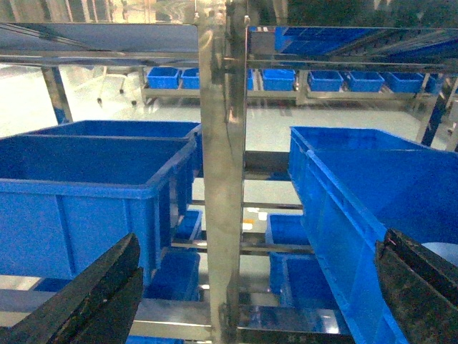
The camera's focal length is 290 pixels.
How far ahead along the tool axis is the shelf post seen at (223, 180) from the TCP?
About 6.5 inches, forward only.
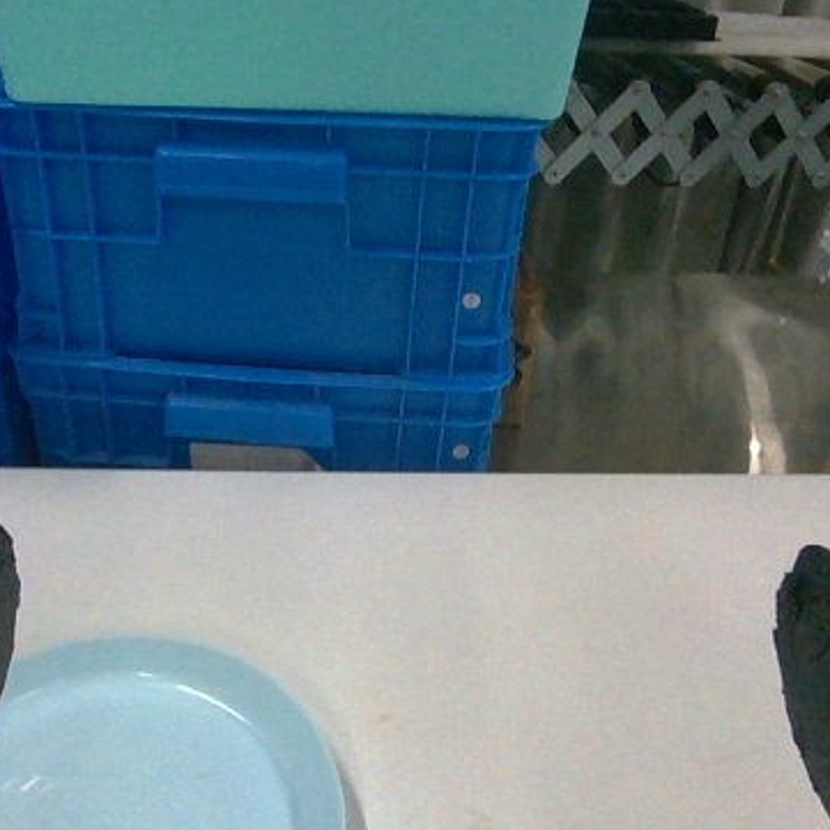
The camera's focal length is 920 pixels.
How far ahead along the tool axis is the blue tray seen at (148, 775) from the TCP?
About 6.1 inches, forward only.
